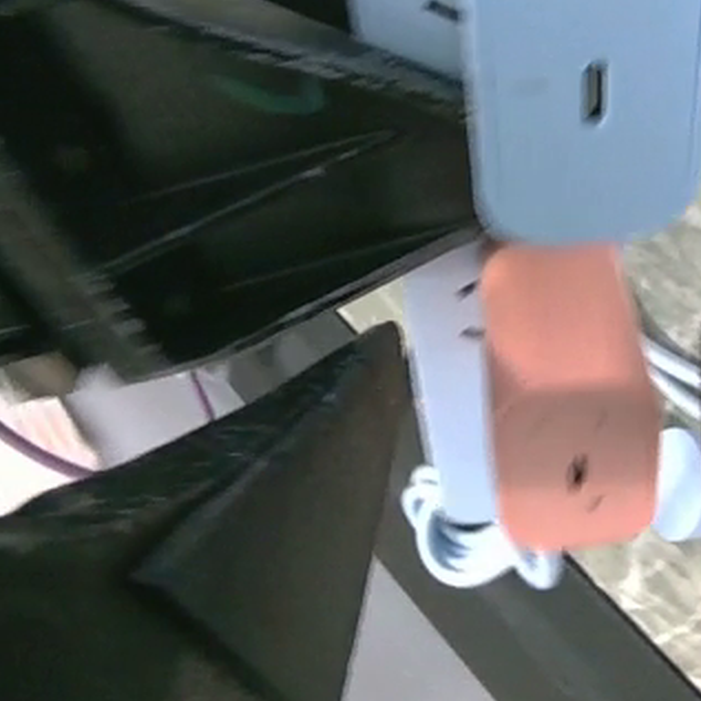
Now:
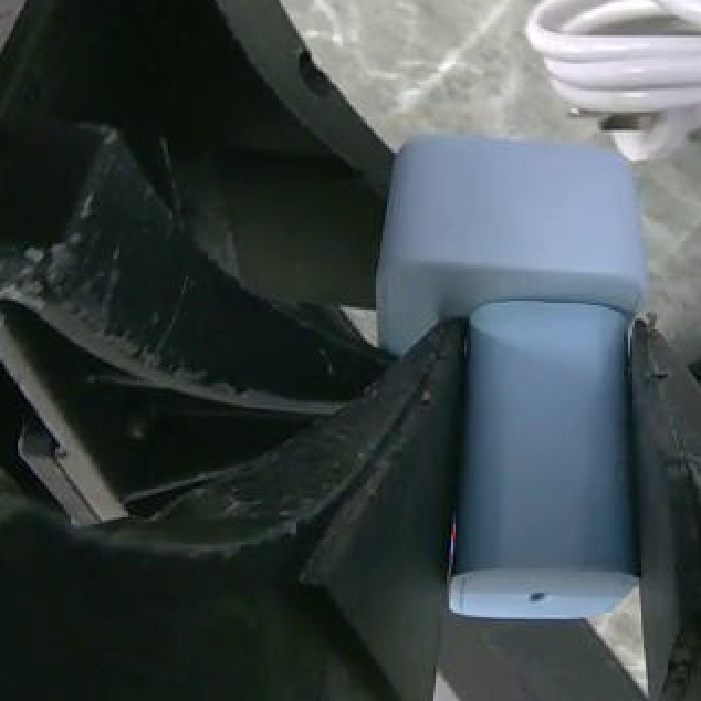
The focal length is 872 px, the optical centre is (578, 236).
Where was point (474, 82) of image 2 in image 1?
hidden
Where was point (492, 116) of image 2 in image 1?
hidden
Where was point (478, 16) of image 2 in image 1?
out of view
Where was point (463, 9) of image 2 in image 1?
out of view
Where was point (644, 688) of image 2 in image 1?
on the gripper
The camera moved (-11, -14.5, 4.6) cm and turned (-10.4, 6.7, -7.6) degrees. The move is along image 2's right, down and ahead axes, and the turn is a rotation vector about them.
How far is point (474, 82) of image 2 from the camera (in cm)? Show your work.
Same point in image 1: hidden, so can't triangulate
Depth ≈ 33.1 cm
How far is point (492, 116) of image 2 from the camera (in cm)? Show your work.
Same point in image 1: hidden, so can't triangulate
Depth ≈ 33.0 cm
